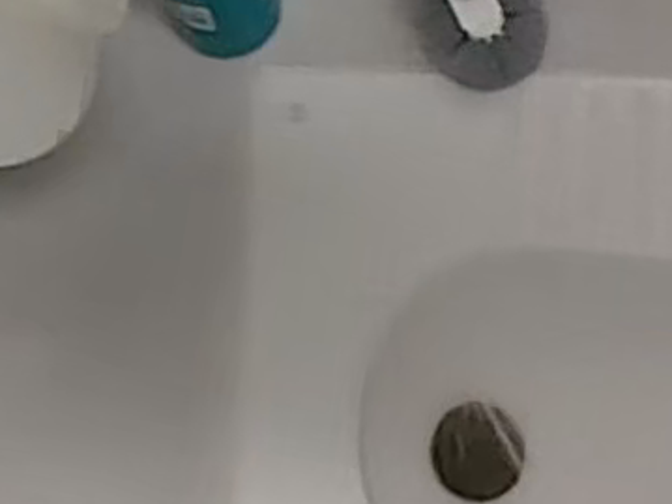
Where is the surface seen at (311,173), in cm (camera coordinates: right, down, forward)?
(-1.5, -4.9, 78.8)

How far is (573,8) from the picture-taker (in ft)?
2.526

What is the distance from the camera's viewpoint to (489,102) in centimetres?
77.2

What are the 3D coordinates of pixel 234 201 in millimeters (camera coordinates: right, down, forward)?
(-62, -32, 793)

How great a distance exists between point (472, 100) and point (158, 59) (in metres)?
0.195

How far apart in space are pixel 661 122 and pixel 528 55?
0.092 m

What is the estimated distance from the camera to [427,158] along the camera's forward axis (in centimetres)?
77.8

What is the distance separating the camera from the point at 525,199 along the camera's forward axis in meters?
0.763

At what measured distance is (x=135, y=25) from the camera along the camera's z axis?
0.785m

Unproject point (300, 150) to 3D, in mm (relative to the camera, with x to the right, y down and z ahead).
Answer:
(-22, -63, 789)

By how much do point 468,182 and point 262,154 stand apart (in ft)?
0.423

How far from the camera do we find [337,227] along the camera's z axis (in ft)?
2.574

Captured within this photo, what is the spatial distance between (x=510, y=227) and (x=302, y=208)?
12.9cm

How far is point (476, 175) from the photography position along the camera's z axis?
2.525 ft

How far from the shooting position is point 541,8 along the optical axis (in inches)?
30.26

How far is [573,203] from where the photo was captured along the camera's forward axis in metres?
0.761

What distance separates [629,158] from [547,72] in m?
0.073
